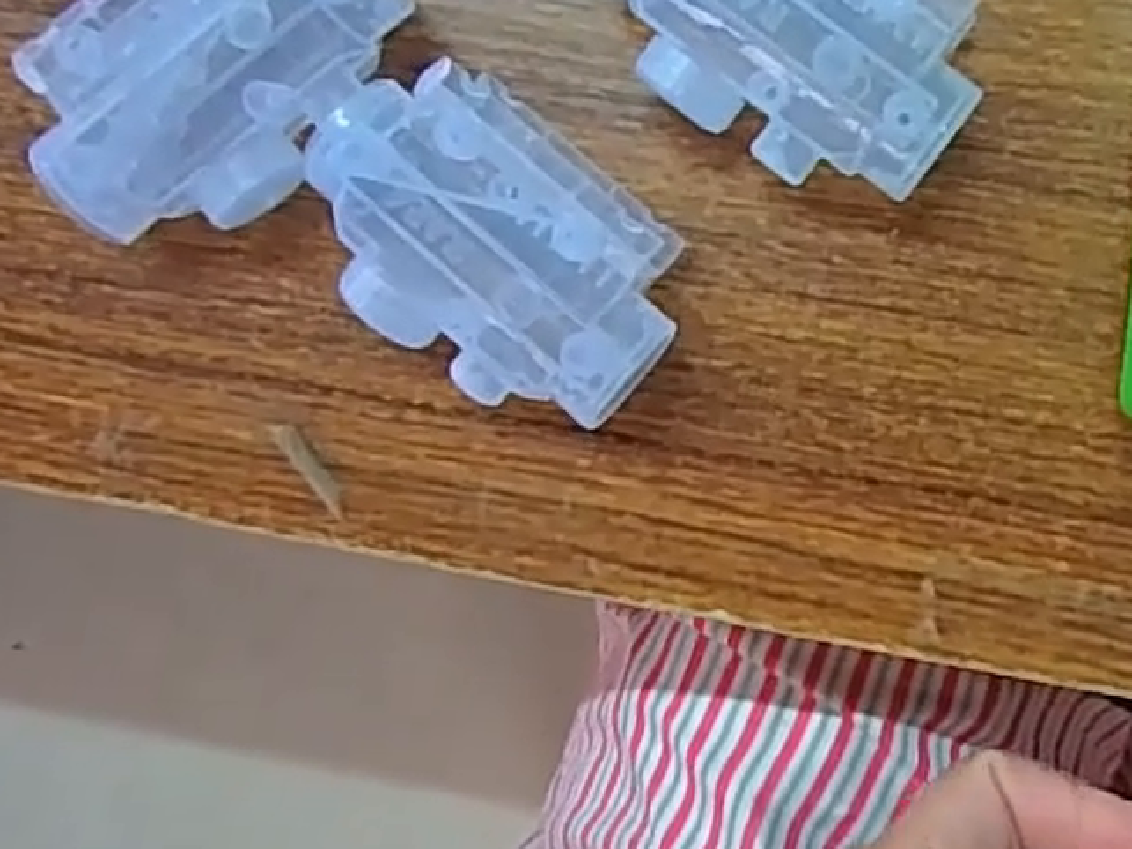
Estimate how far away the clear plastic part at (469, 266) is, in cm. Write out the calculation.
Edge pixels: (327, 115), (640, 381)
Real size ≈ 7.4 cm
Apparent size = √((640 − 327)² + (381 − 115)²) = 411 px
Focal length ≈ 1260 px
Depth = focal length × real size / apparent size = 1260 × 7.4 / 411 = 22.7 cm
